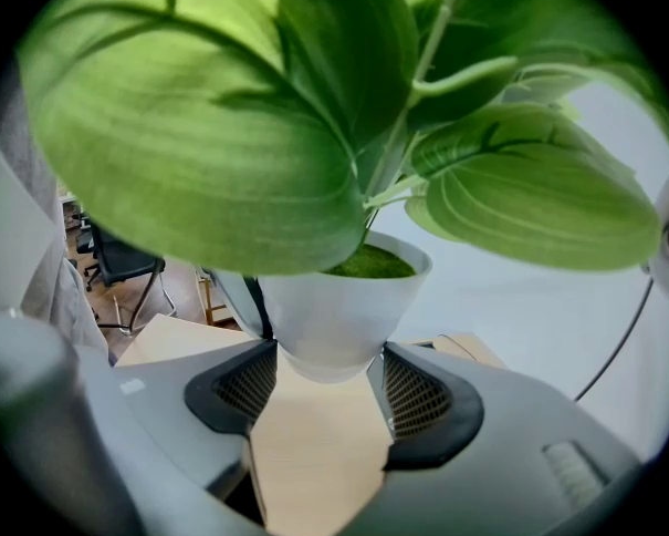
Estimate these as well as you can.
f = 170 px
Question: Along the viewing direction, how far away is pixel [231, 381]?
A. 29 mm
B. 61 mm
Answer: B

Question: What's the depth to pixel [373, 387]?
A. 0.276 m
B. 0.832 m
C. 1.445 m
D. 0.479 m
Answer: A

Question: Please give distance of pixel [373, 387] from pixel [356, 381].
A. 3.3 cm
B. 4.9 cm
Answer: A

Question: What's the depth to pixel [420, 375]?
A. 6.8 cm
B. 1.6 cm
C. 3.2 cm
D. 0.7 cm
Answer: A

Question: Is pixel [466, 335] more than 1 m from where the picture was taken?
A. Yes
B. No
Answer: B

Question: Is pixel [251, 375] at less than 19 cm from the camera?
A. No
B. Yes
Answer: B

